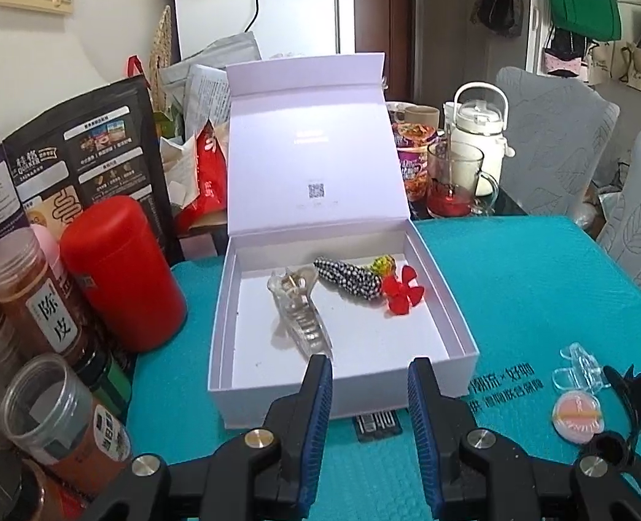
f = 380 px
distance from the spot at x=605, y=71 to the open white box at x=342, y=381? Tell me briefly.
Around 232.0 centimeters, point to point.
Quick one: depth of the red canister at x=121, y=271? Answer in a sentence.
It's roughly 33.1 centimeters from the lens.
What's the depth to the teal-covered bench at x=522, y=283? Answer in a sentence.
The teal-covered bench at x=522, y=283 sits about 41.4 centimeters away.
